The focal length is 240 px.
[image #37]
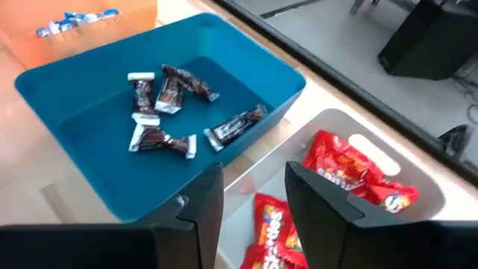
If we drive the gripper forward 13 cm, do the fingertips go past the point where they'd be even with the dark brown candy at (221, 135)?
no
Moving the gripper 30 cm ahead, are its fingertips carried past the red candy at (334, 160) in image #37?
yes
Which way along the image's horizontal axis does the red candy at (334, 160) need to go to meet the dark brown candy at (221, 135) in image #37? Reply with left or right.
left
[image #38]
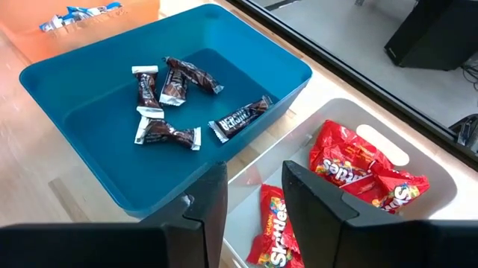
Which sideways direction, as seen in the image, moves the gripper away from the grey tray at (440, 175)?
left
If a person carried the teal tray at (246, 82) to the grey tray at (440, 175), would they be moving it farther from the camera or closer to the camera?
closer
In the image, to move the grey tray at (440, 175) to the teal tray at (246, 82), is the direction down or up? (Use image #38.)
up
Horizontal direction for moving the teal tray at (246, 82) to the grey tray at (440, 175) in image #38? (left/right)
right
